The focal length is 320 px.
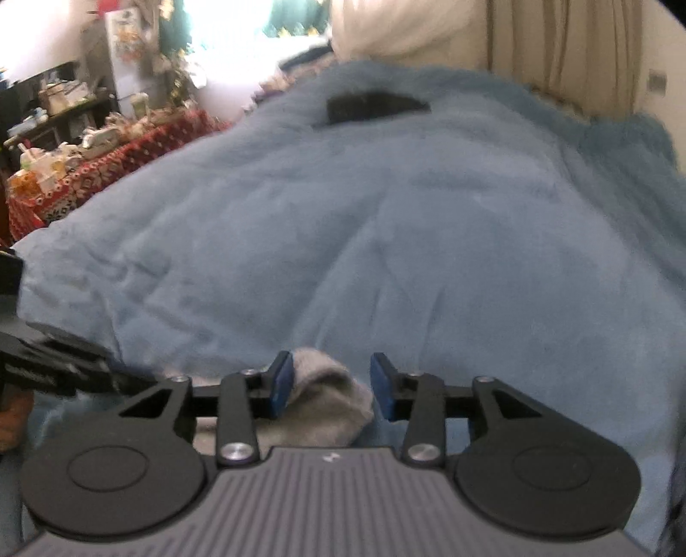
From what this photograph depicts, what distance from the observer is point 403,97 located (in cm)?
88.9

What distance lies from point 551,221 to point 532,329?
0.158 meters

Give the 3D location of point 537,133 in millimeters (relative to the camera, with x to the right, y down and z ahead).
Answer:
(657, -488, 776)

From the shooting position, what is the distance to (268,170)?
54.1 centimetres

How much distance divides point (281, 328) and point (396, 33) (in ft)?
5.438

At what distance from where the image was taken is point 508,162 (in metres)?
0.441

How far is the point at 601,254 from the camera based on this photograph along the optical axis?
0.754 feet

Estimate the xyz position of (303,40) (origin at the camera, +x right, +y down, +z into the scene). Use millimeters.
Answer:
(-167, -1441, 1465)

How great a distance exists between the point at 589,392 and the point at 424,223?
229 mm

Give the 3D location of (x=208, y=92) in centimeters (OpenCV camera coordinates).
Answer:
(-98.6, -154.0, 206.0)

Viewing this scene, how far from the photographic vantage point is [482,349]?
19.3 centimetres

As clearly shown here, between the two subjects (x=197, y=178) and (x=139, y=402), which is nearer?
(x=139, y=402)

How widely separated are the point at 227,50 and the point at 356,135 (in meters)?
1.809

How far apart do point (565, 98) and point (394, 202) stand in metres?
1.458

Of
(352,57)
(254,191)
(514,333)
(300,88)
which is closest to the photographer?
(514,333)

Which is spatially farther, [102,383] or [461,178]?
[461,178]

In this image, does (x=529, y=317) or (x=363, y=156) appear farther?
(x=363, y=156)

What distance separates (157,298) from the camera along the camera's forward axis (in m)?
0.304

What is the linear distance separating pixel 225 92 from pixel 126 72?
3.126ft

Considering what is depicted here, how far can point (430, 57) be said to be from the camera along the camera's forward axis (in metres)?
1.241

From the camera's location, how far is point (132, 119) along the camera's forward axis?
1.188 metres

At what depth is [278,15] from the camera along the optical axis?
1390 mm

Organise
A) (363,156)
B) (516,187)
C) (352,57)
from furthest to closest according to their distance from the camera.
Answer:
1. (352,57)
2. (363,156)
3. (516,187)
